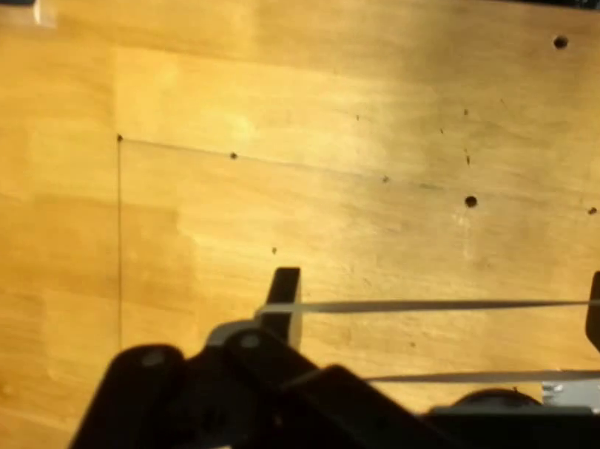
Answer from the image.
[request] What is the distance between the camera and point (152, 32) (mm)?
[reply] It's roughly 456 millimeters from the lens.
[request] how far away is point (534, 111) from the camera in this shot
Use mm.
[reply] Around 386 millimeters.
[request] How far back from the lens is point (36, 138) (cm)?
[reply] The depth is 50.8 centimeters.
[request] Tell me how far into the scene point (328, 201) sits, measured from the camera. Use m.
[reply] Approximately 0.443 meters.
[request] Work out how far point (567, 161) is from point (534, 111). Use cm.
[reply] Straight line: 4.4 centimeters.
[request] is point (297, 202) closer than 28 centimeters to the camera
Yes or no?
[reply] No
